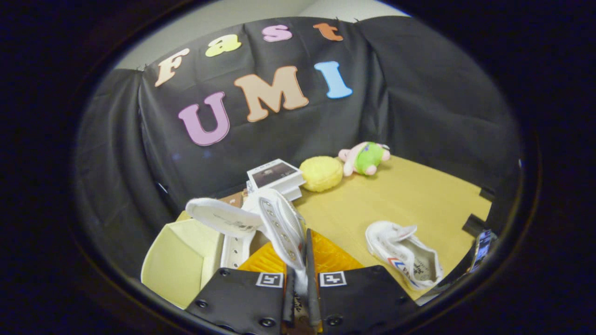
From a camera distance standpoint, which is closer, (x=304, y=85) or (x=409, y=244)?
(x=409, y=244)

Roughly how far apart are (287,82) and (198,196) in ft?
3.274

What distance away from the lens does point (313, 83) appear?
78.9 cm

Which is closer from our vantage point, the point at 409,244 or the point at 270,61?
the point at 409,244

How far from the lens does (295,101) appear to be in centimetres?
80.9

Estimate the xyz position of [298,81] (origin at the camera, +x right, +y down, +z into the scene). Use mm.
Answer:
(-16, -635, 764)

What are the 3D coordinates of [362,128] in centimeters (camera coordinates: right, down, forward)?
(41.1, -34.5, 93.0)

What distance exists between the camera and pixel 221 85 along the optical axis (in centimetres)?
64.9

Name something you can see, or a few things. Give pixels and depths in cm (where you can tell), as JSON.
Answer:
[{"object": "cream storage box", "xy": [177, 260]}, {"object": "white shoe", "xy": [279, 223]}, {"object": "yellow plush ball", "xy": [321, 173], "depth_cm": 52.3}, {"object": "yellow-brown table", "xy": [410, 199], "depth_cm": 36.4}]

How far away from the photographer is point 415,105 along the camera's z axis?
0.711 meters

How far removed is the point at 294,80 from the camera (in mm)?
756

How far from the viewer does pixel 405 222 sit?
304 millimetres

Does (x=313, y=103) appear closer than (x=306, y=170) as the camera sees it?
No

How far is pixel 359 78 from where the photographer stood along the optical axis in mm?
791

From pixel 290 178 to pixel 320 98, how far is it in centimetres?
67.4

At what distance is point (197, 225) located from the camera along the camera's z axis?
10.19 inches

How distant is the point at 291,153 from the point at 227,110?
0.491 metres

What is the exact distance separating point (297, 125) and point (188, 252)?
34.64 inches
